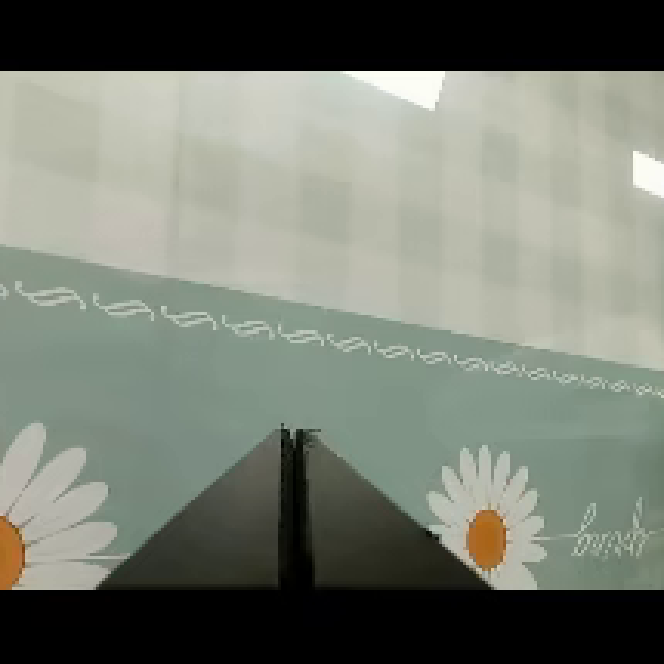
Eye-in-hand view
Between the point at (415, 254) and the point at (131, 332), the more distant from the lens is the point at (415, 254).
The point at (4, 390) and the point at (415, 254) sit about 262 millimeters from each other.
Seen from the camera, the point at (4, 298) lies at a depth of 314 millimeters.
